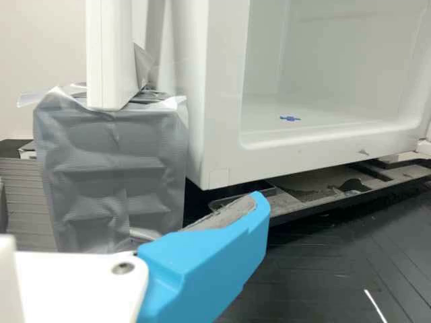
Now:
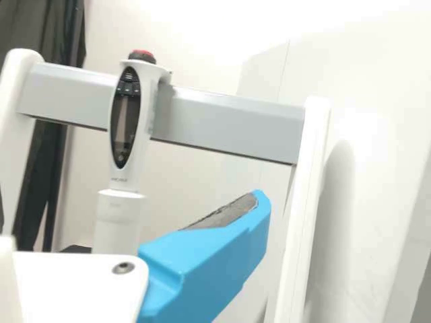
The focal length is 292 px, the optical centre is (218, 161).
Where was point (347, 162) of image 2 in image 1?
out of view
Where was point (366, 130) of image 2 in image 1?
out of view
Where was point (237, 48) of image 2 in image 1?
out of view
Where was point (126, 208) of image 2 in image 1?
out of view
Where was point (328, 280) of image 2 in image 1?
out of view
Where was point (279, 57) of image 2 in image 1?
out of view
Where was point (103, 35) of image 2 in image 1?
out of view
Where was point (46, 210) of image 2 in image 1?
out of view
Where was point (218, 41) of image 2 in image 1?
out of view
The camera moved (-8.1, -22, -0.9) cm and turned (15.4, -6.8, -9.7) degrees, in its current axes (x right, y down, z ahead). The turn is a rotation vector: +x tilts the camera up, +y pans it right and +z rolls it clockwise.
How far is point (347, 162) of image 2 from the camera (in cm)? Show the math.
Match in image 1: out of view, so can't triangulate
Depth by eye ≈ 26.1 cm
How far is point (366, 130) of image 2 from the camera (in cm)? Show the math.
Match in image 1: out of view, so can't triangulate
Depth by eye ≈ 24.8 cm
